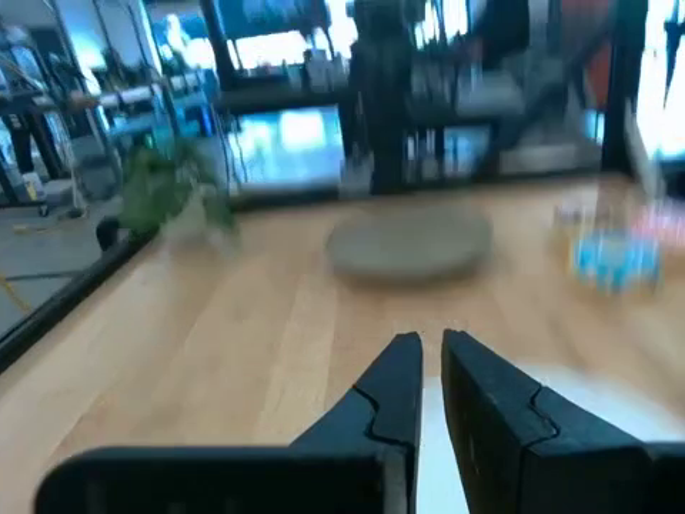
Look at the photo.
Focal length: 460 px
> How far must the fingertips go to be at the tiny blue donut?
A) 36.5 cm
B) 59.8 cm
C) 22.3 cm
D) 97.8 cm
A) 36.5 cm
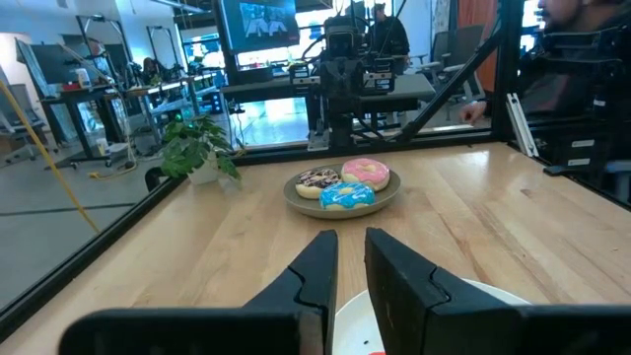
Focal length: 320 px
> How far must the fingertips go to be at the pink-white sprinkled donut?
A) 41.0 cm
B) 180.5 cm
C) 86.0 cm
A) 41.0 cm
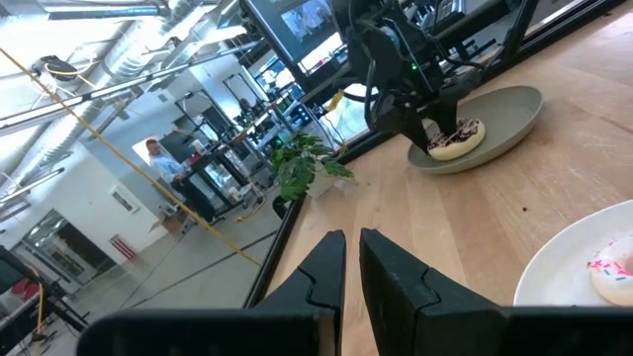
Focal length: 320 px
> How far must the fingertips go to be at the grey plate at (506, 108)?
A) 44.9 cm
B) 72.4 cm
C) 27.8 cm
A) 44.9 cm
